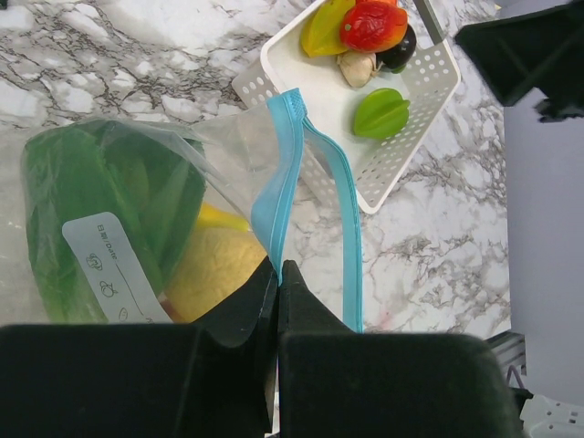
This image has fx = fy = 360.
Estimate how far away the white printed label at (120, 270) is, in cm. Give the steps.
Actual span ≈ 2.8 cm
Endpoints: (91, 286), (138, 262)
Span in pixels = √((138 - 91)² + (286 - 262)²) = 53 px
Depth = focal length · actual span / span in pixels = 360 · 2.8 / 53 = 19.0 cm
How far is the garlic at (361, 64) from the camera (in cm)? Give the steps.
Actual span ≈ 4.6 cm
Endpoints: (343, 74), (375, 58)
Span in pixels = √((375 - 343)² + (74 - 58)²) = 36 px
Depth = focal length · actual span / span in pixels = 360 · 4.6 / 36 = 46.0 cm
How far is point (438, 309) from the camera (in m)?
0.621
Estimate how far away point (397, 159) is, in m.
0.443
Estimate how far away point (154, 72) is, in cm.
34.5
